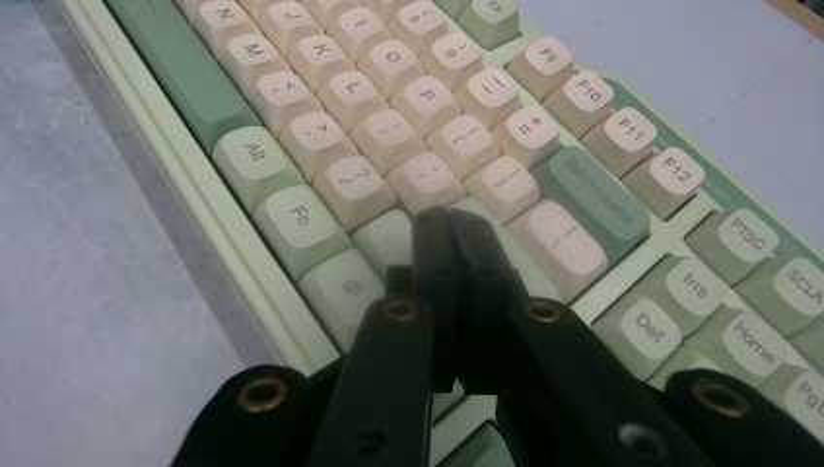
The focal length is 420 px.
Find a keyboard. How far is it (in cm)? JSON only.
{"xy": [370, 88], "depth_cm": 13.3}
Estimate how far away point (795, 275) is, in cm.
11.8
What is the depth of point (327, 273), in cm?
10.3
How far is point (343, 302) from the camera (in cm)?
10.0
